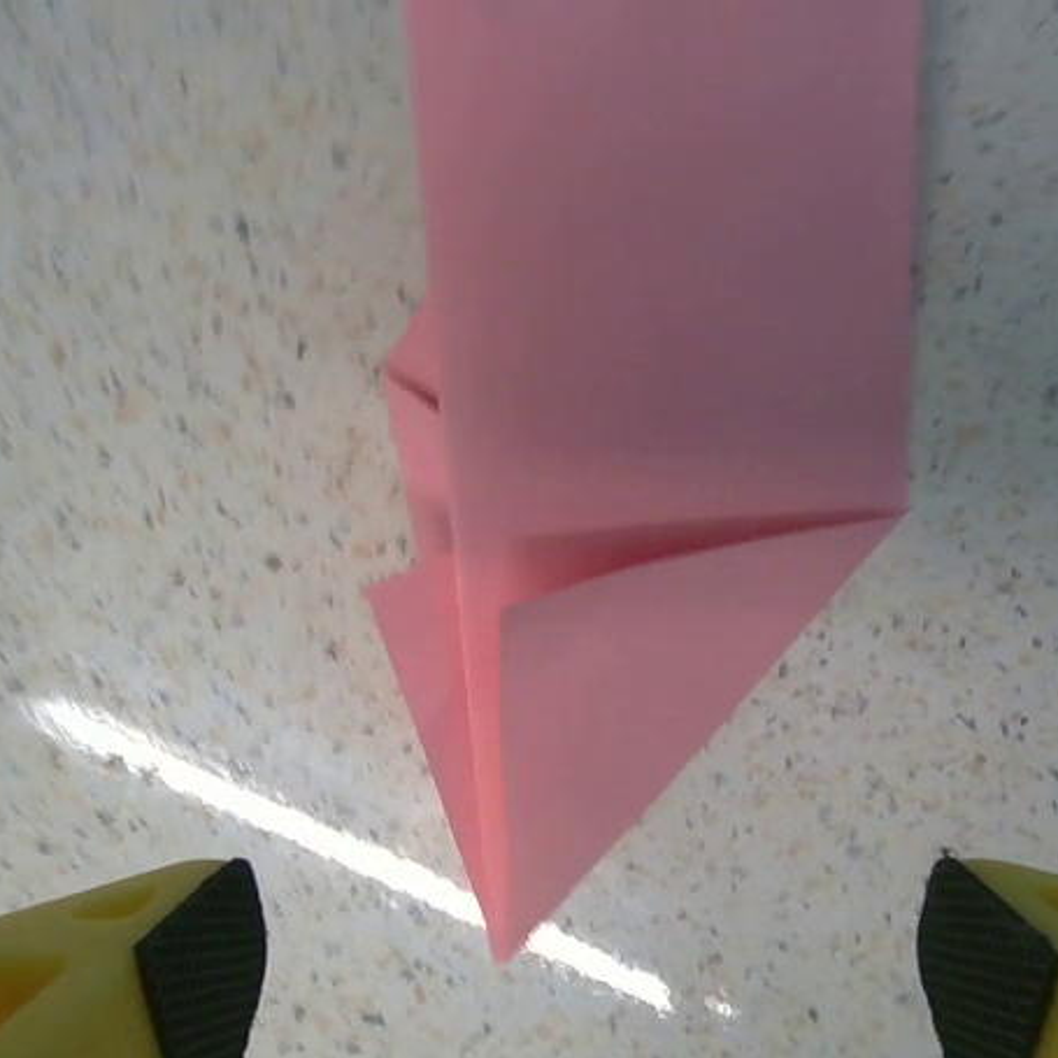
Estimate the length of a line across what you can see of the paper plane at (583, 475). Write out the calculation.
Physical size ≈ 11.1 cm
Edge pixels: (403, 469), (907, 486)
Size in pixels = √((907 − 403)² + (486 − 469)²) = 504 px
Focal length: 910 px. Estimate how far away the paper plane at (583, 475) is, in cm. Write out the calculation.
Distance = focal length × physical size / size in pixels = 910 × 11.1 / 504 = 20.0 cm
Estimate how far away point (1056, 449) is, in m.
0.194
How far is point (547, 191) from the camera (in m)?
0.191
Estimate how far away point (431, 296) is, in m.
0.195
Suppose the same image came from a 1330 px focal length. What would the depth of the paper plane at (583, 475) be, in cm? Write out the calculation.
Distance = focal length × physical size / size in pixels = 1330 × 11.1 / 504 = 29.3 cm
